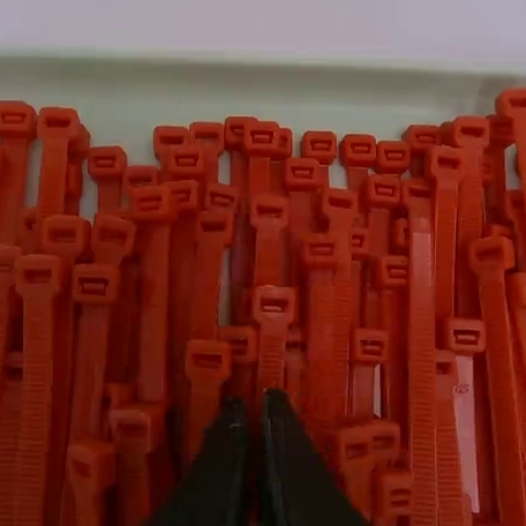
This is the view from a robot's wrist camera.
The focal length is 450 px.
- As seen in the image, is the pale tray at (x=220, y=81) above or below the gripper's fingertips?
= above
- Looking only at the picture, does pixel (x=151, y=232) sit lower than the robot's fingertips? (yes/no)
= no
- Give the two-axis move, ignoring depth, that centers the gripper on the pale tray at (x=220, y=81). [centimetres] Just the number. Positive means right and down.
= (-0.9, -6.1)
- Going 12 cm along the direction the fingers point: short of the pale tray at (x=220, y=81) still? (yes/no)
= no
